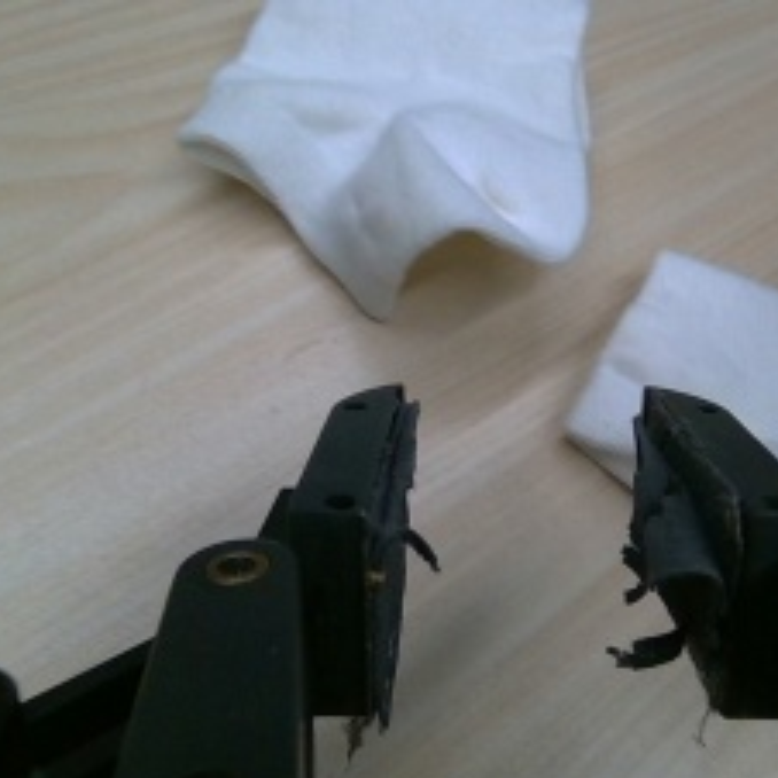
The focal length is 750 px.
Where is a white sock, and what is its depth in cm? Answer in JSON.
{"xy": [394, 111], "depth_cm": 17.0}
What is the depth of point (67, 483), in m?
0.133
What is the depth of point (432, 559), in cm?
13.6
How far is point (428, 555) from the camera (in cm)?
13.6
